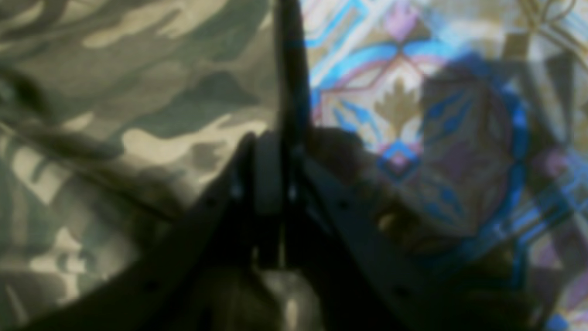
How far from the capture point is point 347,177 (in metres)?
0.133

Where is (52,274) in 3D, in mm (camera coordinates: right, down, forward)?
(-117, 53, 146)

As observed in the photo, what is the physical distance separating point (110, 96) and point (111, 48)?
0.064ft

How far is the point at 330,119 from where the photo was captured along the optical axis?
0.427ft

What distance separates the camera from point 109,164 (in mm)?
136

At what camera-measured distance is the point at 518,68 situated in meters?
0.116

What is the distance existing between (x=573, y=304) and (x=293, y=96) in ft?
0.445

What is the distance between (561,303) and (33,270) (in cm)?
23.3

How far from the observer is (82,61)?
13.2cm

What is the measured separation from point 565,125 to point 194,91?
0.135 meters

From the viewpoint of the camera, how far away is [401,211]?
132mm

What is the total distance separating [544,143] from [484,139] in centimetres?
2.0

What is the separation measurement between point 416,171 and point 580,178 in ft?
0.183

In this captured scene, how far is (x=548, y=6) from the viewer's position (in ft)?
0.365

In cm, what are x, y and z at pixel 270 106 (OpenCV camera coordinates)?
(-0.9, -2.2, 12.1)

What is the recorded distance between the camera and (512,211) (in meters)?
0.125

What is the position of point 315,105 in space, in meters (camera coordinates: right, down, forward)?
(0.008, -0.024, 0.129)

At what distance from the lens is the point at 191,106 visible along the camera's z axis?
0.126 m
